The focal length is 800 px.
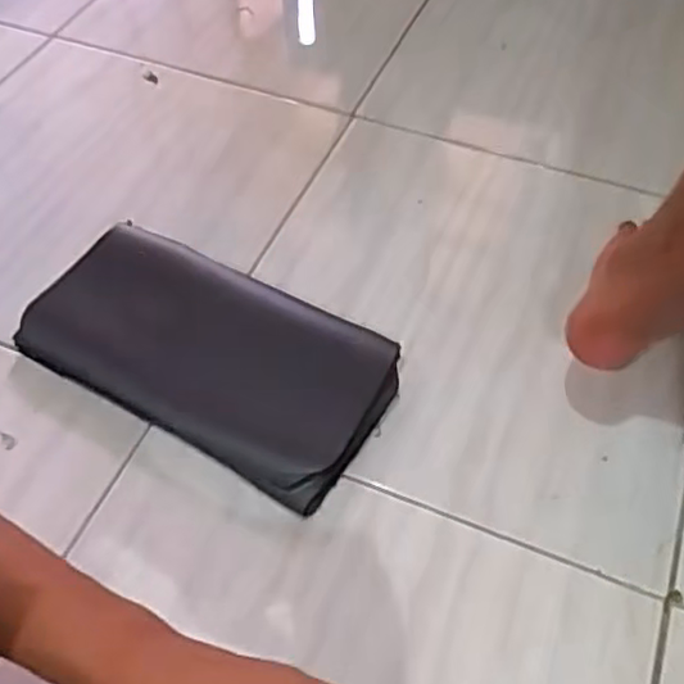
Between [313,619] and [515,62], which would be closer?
[313,619]

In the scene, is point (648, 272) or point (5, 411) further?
point (5, 411)

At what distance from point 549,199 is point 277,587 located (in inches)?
17.48

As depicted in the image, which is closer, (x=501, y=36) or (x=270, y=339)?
(x=270, y=339)

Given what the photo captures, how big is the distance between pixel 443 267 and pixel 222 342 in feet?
0.693

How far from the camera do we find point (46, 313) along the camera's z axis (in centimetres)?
69.9

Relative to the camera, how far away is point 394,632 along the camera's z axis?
22.02 inches

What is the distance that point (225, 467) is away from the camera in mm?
620

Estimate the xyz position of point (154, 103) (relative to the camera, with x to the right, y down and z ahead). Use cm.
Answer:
(-22.0, -28.1, 92.4)

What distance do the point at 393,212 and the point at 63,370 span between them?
0.336 m

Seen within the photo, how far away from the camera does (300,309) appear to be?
700mm

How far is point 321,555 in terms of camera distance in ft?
1.927

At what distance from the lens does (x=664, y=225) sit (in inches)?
19.80

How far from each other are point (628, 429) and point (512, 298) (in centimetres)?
14.7

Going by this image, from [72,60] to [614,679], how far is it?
2.790ft

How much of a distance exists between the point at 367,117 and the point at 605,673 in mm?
601

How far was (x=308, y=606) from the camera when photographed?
573 millimetres

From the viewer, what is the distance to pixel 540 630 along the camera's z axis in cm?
55.3

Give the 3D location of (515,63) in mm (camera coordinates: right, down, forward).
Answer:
(202, -324, 904)

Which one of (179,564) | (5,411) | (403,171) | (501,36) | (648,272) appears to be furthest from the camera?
(501,36)

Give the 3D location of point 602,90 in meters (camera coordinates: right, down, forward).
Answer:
(0.304, -0.294, 0.908)

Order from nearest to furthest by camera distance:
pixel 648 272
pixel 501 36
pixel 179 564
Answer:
pixel 648 272, pixel 179 564, pixel 501 36

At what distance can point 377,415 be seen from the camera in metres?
0.644
